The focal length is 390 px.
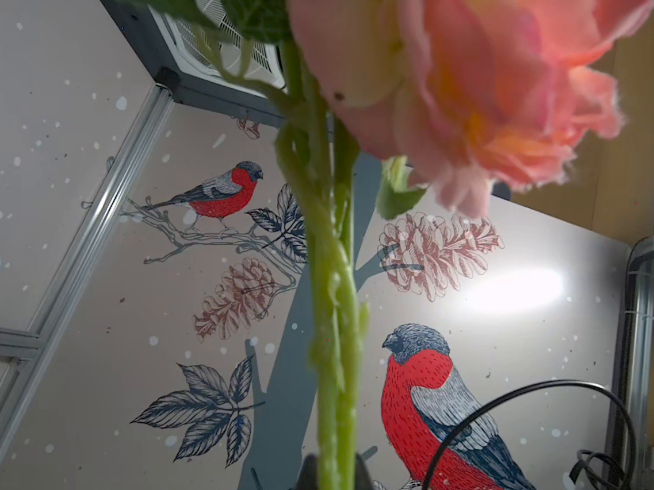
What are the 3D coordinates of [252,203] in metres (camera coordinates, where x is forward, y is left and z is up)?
(0.781, 0.148, 0.079)

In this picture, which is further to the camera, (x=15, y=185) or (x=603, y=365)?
(x=603, y=365)

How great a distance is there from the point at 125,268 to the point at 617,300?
93.6cm

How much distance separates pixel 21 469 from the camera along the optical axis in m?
0.661

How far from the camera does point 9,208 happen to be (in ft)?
2.007

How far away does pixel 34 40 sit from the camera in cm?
58.5

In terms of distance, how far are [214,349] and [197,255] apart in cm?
17.4

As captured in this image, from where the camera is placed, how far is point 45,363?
70.6cm

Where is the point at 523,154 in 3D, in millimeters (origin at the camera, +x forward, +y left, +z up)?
(69, -35, 15)

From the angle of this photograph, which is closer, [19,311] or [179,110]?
[19,311]

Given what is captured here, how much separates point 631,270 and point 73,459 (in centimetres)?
104.5

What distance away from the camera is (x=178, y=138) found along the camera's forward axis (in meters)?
0.842

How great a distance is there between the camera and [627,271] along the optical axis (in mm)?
728

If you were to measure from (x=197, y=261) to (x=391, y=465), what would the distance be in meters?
0.490

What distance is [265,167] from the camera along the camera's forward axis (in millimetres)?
803

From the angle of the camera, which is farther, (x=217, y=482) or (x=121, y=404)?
(x=121, y=404)

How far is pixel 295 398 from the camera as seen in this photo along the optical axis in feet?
2.201
